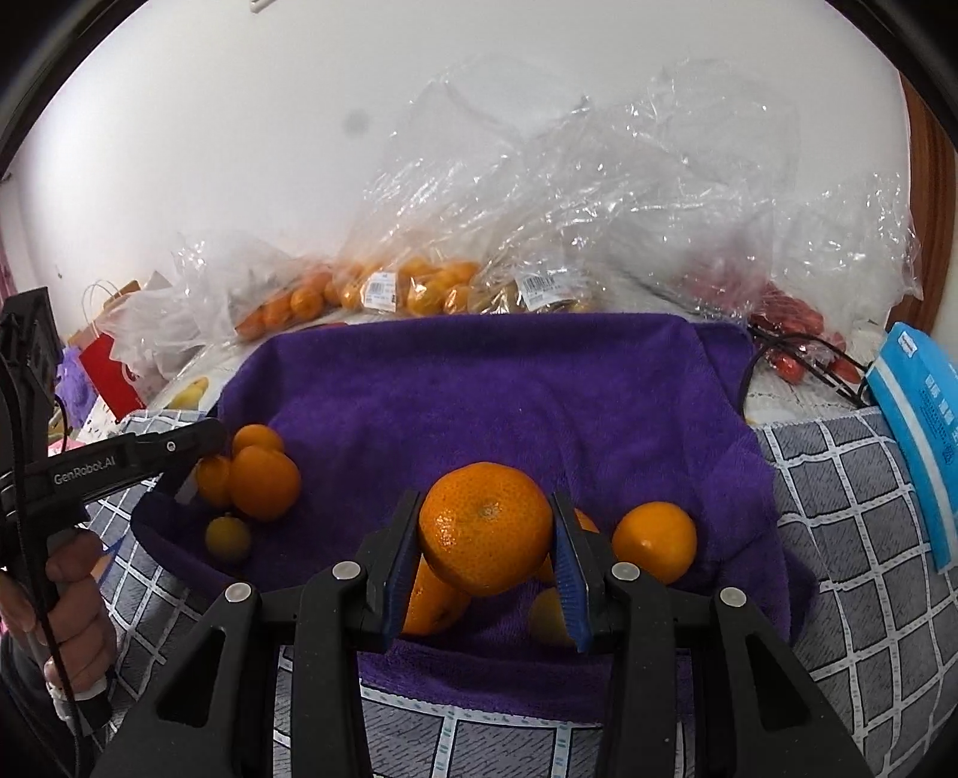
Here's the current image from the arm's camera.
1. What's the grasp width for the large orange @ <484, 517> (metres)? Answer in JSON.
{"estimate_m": 0.038}
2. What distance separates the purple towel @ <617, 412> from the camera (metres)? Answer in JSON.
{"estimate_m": 0.200}
